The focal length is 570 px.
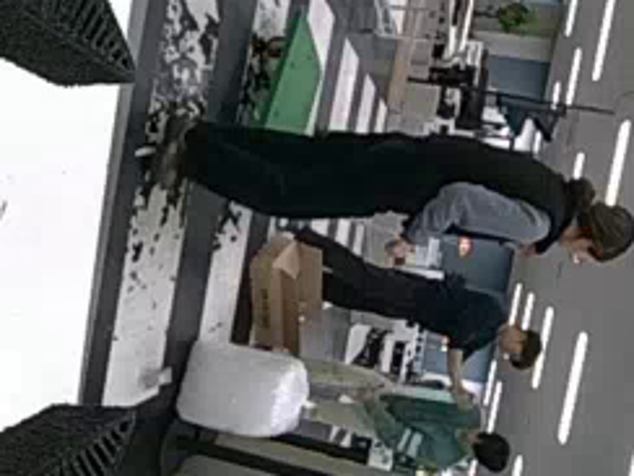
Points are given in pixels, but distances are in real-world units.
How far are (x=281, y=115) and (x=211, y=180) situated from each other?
0.747 m

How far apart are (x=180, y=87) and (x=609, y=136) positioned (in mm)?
6241

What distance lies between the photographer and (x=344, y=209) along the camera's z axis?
78.99 inches

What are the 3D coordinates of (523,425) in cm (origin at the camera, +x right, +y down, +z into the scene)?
(323.4, 293.0, 861.1)

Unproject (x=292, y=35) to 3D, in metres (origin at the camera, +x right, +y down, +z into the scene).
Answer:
(-0.116, -0.984, 2.747)

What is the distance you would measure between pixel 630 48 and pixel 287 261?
5.584m

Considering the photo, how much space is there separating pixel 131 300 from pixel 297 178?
770mm

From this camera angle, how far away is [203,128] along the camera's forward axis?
2249 mm

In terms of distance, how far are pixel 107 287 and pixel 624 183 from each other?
5.565 m

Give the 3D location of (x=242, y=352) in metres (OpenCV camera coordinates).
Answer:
(-0.345, 0.540, 2.672)

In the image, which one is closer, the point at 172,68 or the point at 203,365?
the point at 172,68

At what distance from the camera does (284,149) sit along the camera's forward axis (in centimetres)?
216.6

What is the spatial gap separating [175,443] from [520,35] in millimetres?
9439

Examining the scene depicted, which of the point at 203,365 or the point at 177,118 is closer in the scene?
the point at 177,118

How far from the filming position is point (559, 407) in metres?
6.703

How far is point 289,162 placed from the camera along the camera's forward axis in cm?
213.6

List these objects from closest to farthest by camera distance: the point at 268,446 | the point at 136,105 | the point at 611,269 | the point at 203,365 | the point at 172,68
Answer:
the point at 136,105
the point at 172,68
the point at 203,365
the point at 268,446
the point at 611,269

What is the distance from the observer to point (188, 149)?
2250 mm

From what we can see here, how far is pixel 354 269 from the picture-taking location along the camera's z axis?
11.896ft

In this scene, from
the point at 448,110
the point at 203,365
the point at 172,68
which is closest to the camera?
the point at 172,68

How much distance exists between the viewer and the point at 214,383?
2537 millimetres

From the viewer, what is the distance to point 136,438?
91.77 inches

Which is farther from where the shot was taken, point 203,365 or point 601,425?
point 601,425
